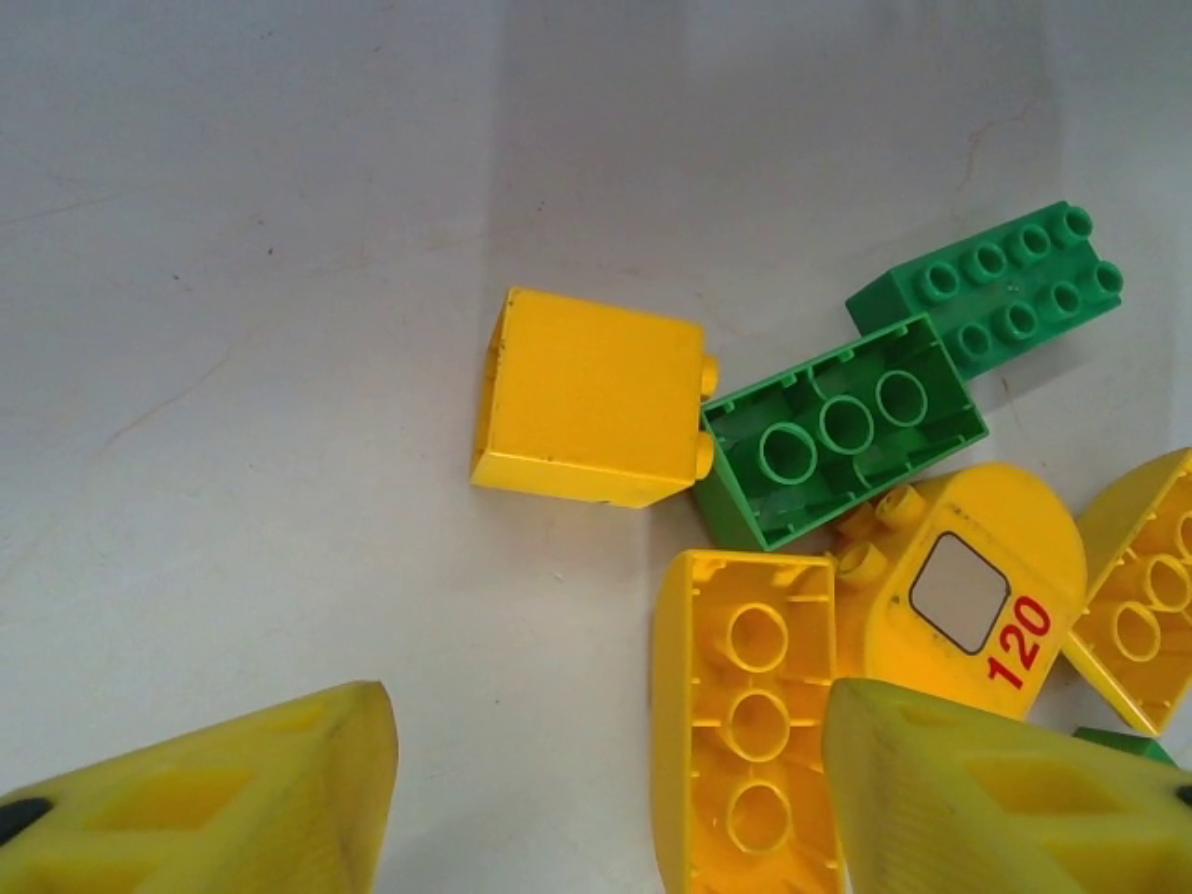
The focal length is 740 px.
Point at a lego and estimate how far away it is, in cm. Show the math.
Position in the image: (842, 427)
Edge pixels: (696, 498), (955, 368)
Span in pixels = √((955 − 696)² + (498 − 368)²) = 290 px
Real span ≈ 6.6 cm
Distance from the camera = focal length × real span / span in pixels = 740 × 6.6 / 290 = 16.8 cm
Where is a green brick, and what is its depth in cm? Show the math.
Position in the image: (1019, 284)
Edge pixels: (961, 242), (1015, 356)
Span in pixels = √((1015 − 961)² + (356 − 242)²) = 126 px
Real span ≈ 3.1 cm
Distance from the camera = focal length × real span / span in pixels = 740 × 3.1 / 126 = 18.2 cm
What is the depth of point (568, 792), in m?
0.144
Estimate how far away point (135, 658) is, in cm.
13.1
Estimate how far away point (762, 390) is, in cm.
15.5
